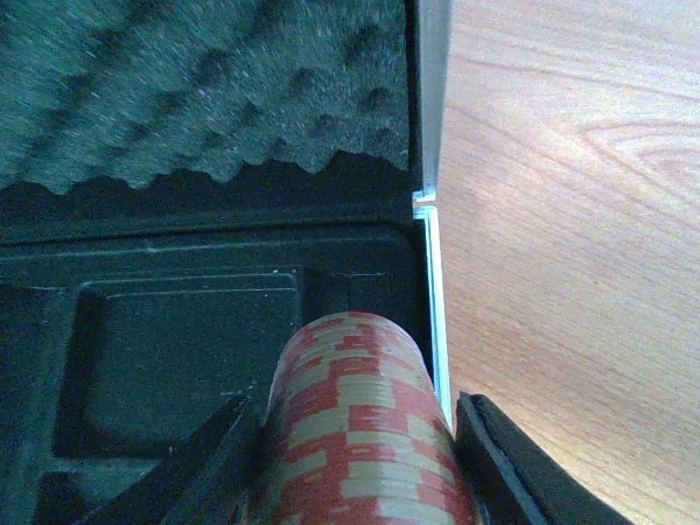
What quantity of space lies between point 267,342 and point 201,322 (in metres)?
0.030

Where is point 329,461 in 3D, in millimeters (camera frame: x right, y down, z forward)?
(-3, 30, 69)

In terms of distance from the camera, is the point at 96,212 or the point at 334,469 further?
the point at 96,212

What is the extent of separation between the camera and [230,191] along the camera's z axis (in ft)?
0.577

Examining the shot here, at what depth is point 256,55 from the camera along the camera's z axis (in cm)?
11.5

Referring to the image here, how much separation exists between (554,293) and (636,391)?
4.5 cm

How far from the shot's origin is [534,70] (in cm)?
21.2

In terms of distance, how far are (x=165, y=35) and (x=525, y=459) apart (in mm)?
115

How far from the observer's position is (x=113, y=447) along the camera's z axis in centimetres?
17.1

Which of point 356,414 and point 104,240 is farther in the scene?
point 104,240

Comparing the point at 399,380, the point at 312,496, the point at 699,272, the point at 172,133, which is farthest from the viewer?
the point at 699,272

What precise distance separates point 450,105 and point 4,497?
0.242 m

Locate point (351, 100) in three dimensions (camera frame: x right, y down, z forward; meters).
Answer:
(0.000, -0.047, 0.134)

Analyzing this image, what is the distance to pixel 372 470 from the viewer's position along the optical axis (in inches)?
2.64

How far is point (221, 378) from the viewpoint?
0.566 feet

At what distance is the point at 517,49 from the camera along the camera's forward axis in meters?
0.217

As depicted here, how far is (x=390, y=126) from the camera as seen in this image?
143 mm

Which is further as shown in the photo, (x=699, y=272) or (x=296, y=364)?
(x=699, y=272)

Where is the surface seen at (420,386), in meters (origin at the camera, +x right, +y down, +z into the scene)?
(0.014, 0.024, 0.090)

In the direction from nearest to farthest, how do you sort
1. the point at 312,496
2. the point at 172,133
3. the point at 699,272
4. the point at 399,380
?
the point at 312,496 → the point at 399,380 → the point at 172,133 → the point at 699,272

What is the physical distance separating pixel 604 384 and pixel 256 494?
14.5cm

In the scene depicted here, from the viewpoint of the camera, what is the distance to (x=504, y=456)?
0.068 metres

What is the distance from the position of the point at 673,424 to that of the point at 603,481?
3.3cm
